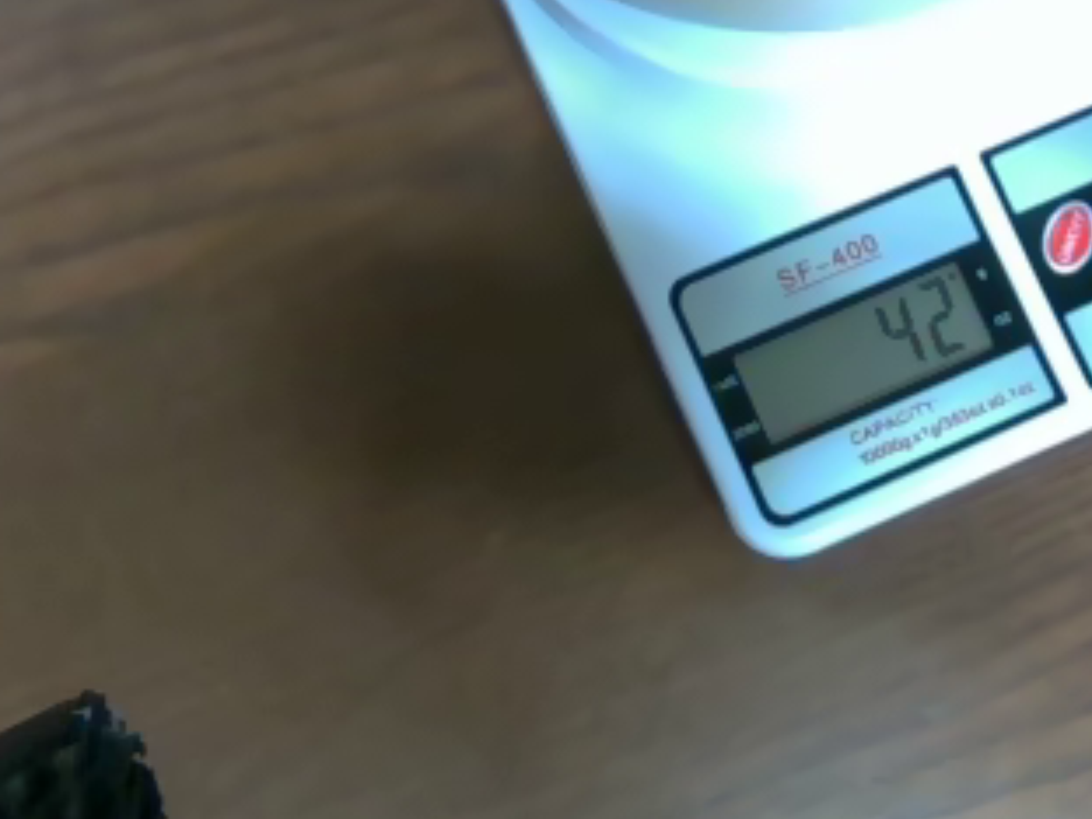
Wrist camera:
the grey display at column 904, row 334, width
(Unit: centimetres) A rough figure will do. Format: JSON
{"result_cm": 2}
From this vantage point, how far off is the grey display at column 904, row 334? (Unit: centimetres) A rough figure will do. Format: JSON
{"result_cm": 24}
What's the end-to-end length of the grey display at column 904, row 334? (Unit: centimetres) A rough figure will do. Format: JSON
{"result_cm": 5}
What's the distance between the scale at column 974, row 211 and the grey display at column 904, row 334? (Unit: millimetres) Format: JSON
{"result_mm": 31}
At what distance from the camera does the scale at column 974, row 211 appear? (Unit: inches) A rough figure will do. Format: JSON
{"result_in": 9}
